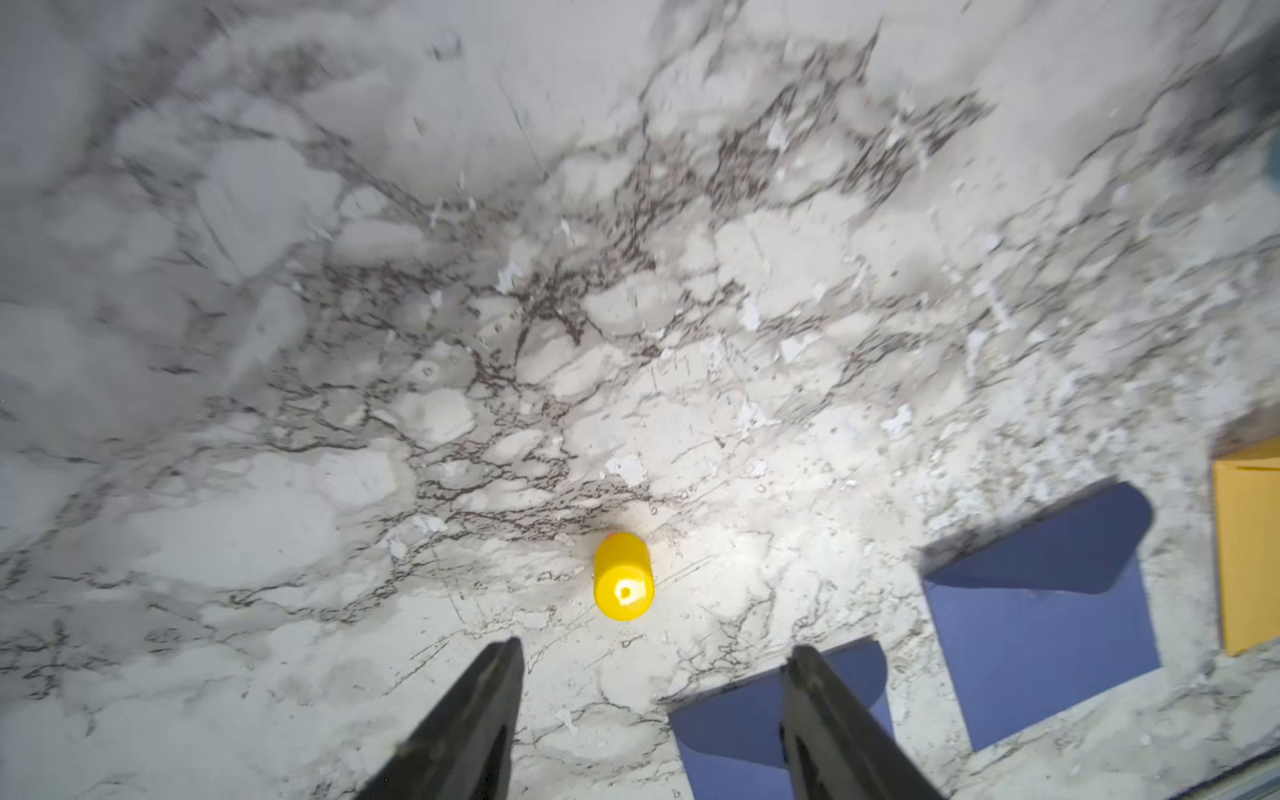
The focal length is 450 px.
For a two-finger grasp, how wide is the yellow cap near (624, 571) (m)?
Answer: 0.023 meters
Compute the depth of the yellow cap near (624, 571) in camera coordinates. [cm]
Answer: 17.9 centimeters
